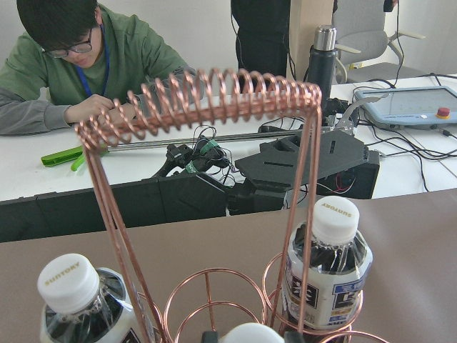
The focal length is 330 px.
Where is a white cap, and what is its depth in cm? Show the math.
Location: (68, 281)
Edge pixels: (52, 260), (85, 307)
Size in the image = sqrt((85 - 52)**2 + (307 - 260)**2) = 57 px
Real size ~ 3.4 cm
Depth = focal length * real size / size in the image = 330 * 3.4 / 57 = 19.7 cm
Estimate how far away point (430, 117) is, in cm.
89.7
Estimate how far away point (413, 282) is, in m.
0.419
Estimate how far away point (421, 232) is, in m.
0.484
